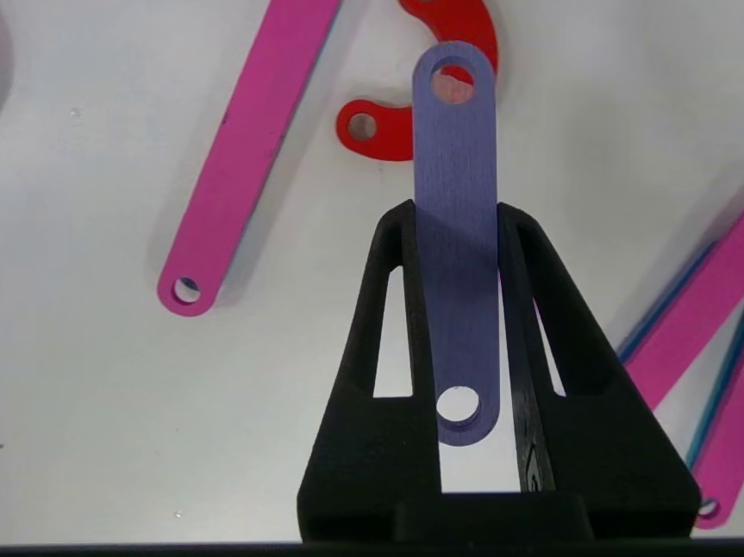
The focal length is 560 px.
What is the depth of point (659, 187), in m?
0.204
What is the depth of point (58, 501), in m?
0.211
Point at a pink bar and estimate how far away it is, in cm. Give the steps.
Pixel: (301, 13)
Opposite edges: (221, 118), (280, 142)
Apparent size = sqrt((280 - 221)^2 + (142 - 118)^2) = 64 px
Real size ≈ 2.1 cm
Distance from the camera = focal length * real size / apparent size = 560 * 2.1 / 64 = 18.4 cm
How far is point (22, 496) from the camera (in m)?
0.210
